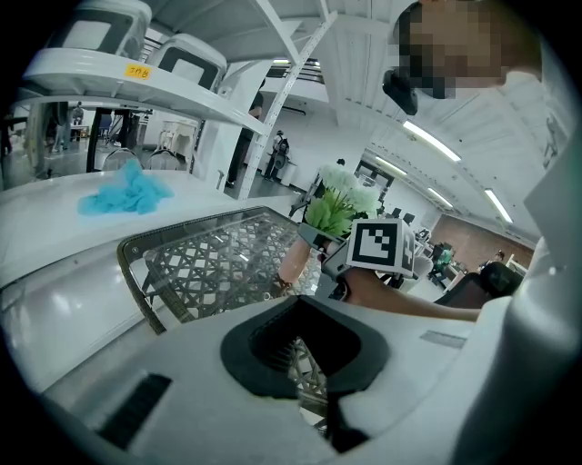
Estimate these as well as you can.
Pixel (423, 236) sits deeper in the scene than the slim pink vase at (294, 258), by 274 centimetres.
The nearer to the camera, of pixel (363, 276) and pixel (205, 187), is pixel (363, 276).
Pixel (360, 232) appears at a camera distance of 17 centimetres.
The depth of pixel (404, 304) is 13 centimetres.
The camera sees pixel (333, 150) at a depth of 370 centimetres.
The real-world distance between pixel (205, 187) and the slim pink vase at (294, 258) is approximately 74 centimetres.
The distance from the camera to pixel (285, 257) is 32 centimetres.
